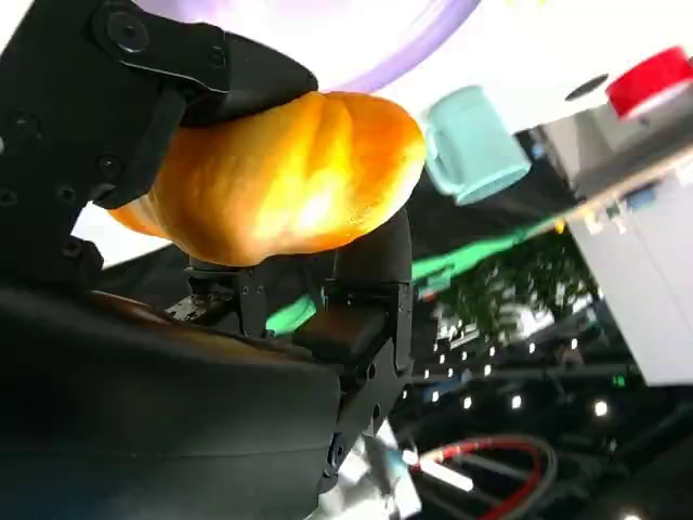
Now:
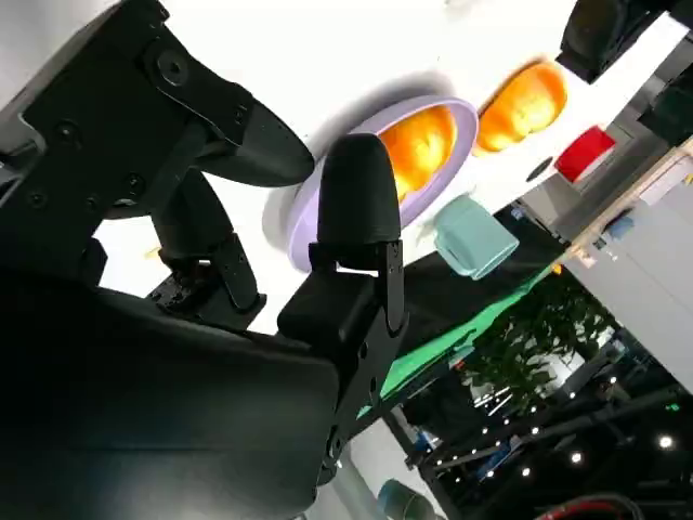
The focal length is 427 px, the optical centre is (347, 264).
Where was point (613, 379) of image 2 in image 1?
[575, 344]
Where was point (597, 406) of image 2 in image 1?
[551, 364]
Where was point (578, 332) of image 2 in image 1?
[558, 293]
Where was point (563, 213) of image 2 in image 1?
[586, 168]
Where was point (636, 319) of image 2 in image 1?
[620, 294]
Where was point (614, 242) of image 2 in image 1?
[628, 213]
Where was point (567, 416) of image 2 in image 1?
[521, 365]
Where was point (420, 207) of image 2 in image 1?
[401, 70]
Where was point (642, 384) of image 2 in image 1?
[600, 354]
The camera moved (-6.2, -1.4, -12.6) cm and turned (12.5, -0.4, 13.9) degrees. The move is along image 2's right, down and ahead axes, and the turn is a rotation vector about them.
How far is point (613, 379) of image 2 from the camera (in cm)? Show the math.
In image 1: (575, 344)
Lens distortion: small
Without the rotation = (575, 344) rotated by (-12.5, 0.4, -13.9) degrees = (616, 383)
Shift in y = 383 − 379 = 4 px, too small to triangulate
Depth ≈ 403.0 cm
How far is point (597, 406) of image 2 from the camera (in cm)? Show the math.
In image 1: (551, 364)
Lens distortion: small
Without the rotation = (551, 364) rotated by (-12.5, 0.4, -13.9) degrees = (599, 411)
Shift in y = 411 − 406 = 5 px, too small to triangulate
Depth ≈ 412.2 cm
